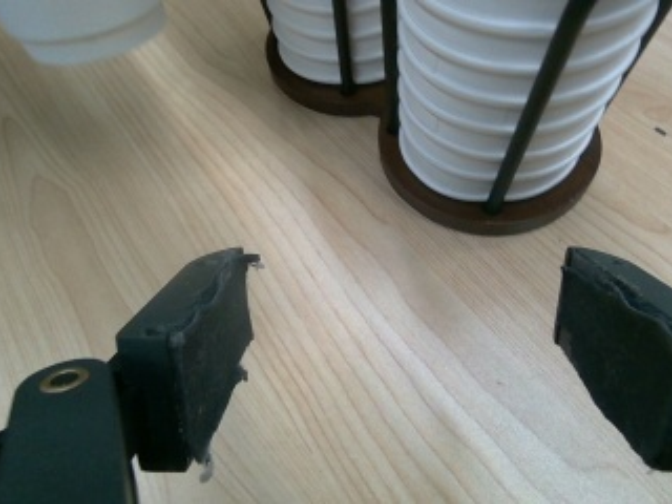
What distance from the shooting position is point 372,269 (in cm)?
20.5

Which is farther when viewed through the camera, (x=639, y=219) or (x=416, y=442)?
(x=639, y=219)

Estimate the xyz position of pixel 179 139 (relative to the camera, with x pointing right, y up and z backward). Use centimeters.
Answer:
(-8.6, 6.2, -25.9)

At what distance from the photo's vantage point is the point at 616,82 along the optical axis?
154 millimetres

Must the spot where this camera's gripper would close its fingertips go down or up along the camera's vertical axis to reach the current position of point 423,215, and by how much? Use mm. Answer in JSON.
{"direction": "up", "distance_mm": 24}

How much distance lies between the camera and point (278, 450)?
17.3cm

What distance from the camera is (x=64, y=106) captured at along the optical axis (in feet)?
0.935

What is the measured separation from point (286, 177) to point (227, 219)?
1.44 inches

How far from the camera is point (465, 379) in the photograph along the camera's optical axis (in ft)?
0.577

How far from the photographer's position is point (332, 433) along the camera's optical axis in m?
0.173

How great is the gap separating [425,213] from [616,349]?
13.9 cm

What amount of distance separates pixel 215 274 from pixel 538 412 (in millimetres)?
138

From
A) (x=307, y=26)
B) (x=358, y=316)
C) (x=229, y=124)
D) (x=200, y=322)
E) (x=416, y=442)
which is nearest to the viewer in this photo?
(x=200, y=322)

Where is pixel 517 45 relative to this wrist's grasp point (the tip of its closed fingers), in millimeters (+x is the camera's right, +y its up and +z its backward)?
(37, 67, -18)

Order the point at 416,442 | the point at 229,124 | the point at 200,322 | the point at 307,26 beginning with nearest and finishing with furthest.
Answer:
the point at 200,322 < the point at 416,442 < the point at 307,26 < the point at 229,124

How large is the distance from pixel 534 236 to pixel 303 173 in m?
0.117

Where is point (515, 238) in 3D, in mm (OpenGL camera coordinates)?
(82, 6, -203)

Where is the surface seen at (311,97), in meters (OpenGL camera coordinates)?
(-0.013, 0.084, -0.249)

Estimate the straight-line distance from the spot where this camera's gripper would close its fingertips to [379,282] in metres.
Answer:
0.090

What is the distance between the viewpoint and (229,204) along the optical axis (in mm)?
233

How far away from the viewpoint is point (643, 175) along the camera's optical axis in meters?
0.210

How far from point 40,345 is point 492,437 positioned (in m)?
0.194

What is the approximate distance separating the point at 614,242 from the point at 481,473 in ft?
0.381

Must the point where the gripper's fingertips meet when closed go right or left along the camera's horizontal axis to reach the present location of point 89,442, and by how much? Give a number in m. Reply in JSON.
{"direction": "left", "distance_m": 0.045}

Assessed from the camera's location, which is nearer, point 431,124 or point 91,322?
point 431,124

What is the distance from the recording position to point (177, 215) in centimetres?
23.3

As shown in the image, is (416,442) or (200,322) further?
(416,442)
